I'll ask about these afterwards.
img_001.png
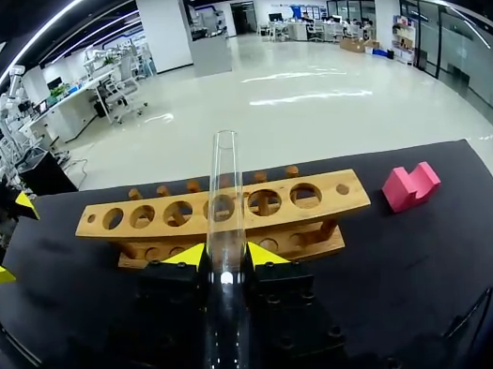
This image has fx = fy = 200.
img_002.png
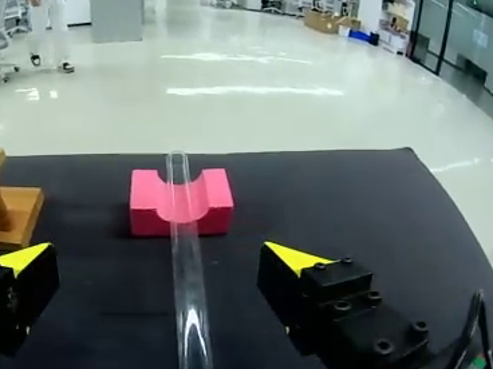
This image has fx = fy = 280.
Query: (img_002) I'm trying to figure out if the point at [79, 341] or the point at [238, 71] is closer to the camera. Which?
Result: Comparing the point at [79, 341] and the point at [238, 71], the smaller distance from the camera belongs to the point at [79, 341].
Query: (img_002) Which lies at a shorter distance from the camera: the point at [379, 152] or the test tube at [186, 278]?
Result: For the point at [379, 152] versus the test tube at [186, 278], closer to the camera is the test tube at [186, 278].
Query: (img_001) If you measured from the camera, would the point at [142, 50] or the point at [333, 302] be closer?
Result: In the depth comparison of the point at [142, 50] and the point at [333, 302], the closer one is the point at [333, 302].
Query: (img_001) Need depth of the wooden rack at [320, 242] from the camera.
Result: Measured from the camera, the wooden rack at [320, 242] is 17.8cm away.
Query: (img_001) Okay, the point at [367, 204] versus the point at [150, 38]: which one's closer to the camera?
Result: From the camera's viewpoint, the closer of the point at [367, 204] and the point at [150, 38] is the point at [367, 204].
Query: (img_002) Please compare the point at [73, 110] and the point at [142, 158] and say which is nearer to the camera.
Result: Between the point at [73, 110] and the point at [142, 158], the one more in the foreground is the point at [142, 158].
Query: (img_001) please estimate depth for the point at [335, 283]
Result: The scene depth at the point at [335, 283] is 15.6cm.
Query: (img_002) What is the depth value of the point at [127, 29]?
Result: Measured from the camera, the point at [127, 29] is 292.8cm away.
